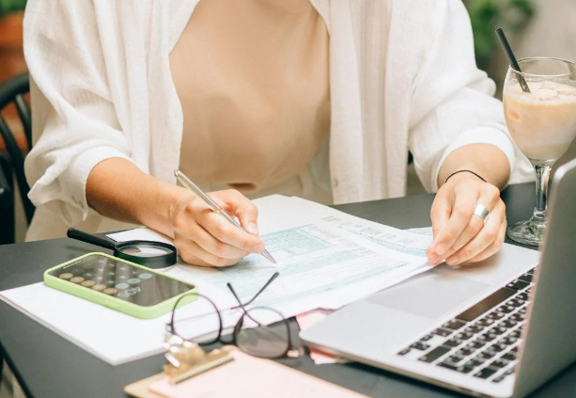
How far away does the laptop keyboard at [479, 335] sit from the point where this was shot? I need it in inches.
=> About 36.3 in.
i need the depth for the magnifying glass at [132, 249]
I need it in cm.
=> About 111.4 cm.
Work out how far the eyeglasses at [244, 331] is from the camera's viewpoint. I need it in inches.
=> About 37.3 in.
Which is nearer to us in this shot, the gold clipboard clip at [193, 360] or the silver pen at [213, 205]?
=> The gold clipboard clip.
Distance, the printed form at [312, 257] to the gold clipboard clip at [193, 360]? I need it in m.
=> About 0.261 m.
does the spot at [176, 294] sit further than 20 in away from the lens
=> Yep.
